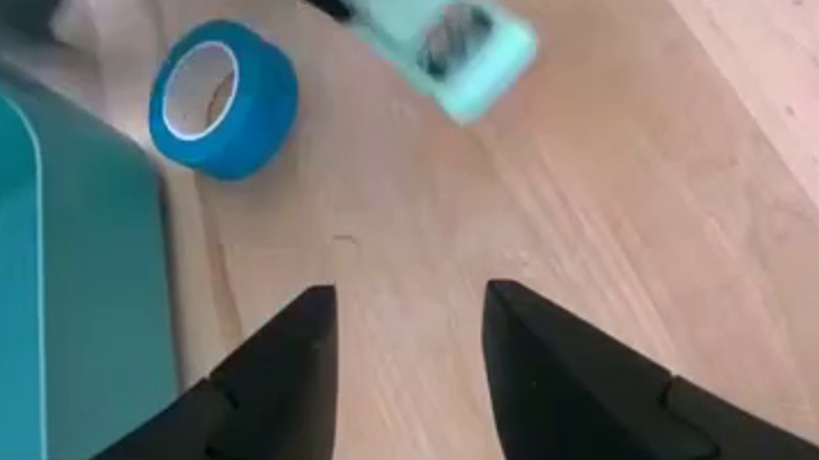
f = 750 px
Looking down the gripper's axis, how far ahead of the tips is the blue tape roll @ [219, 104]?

roughly 20.3 centimetres

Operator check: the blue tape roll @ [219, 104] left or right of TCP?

left

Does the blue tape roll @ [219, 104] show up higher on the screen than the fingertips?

yes

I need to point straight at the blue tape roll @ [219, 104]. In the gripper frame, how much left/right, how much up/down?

left: 6.0 centimetres, then down: 2.1 centimetres

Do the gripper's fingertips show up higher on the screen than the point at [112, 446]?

yes

